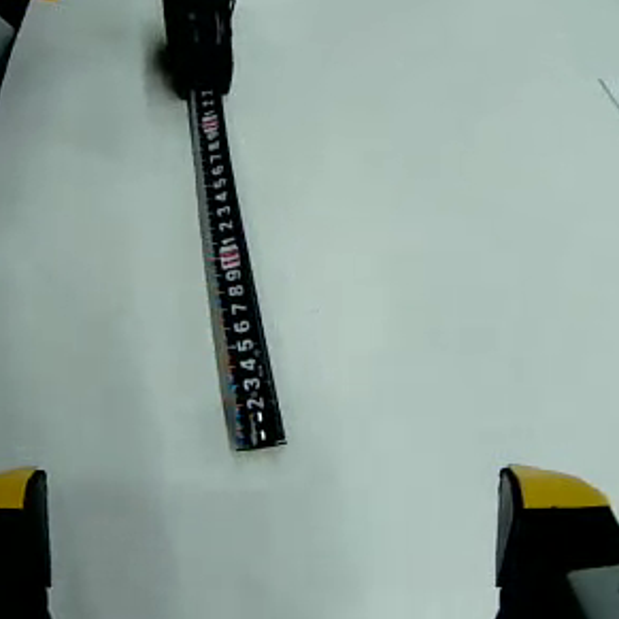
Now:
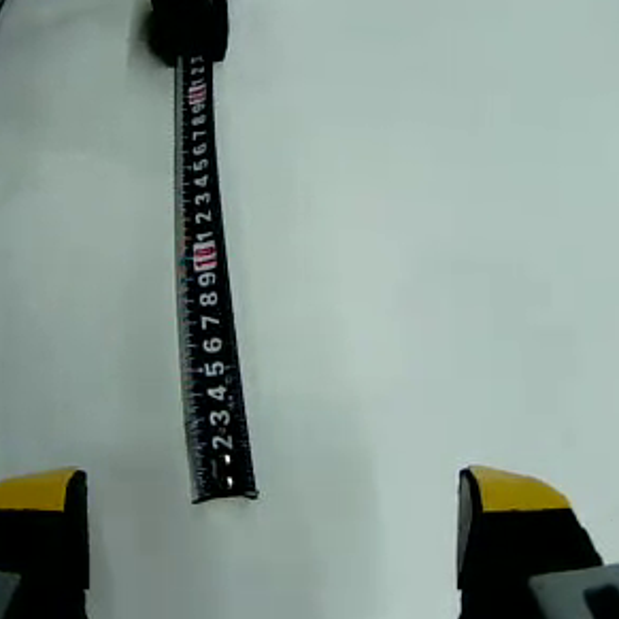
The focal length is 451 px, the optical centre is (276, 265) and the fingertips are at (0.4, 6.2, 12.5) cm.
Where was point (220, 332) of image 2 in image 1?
[248, 318]
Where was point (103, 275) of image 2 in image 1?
[141, 278]
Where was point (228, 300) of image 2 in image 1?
[253, 294]
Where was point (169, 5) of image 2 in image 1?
[184, 47]
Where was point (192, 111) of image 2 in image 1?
[207, 138]
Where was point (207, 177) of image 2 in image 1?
[226, 193]
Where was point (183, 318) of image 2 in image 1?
[216, 307]
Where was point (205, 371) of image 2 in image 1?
[238, 351]
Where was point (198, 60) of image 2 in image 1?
[209, 93]
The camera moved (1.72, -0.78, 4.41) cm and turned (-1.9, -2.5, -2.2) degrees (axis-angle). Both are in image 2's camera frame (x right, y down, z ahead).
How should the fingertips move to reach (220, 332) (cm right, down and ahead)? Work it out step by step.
Match in image 1: (248, 318)
Lens distortion: small
Without the rotation = (248, 318) rotated by (1.9, 2.5, 2.2) degrees = (266, 302)
Disparity in x = 266 - 220 = 46 px
Pixels from centre = 266 - 276 = -10 px
Depth = (focal length × move right - pixels from centre × move ahead) / disparity = (451 × 1.72 - (-10) × 4.41) / 46 = (775.72 - (-44.1)) / 46 = 819.82 / 46 = 17.8 cm
Right of the camera = (x - centre x) × depth / focal length = (220 - 276) × 17.8 / 451 = -2.2 cm
Down from the camera = (y - centre y) × depth / focal length = (332 - 265) × 17.8 / 451 = 2.6 cm
Offset = (right, down, depth) - fingertips = (-2.2, 2.6, 17.8) - (0.4, 6.2, 12.5) = (-2.6, -3.6, 5.3) cm
If I closed now, would that point be between the fingertips? no
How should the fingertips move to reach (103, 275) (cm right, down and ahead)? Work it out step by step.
Match in image 1: (141, 278)
Lens distortion: too large to triangulate
Depth ≈ 20.4 cm
Right of the camera ≈ -8.3 cm
Down from the camera ≈ 0.5 cm
Offset = (right, down, depth) - fingertips = (-8.3, 0.5, 20.4) - (0.4, 6.2, 12.5) = (-8.7, -5.7, 7.9) cm
If I closed now, would that point be between the fingertips? no
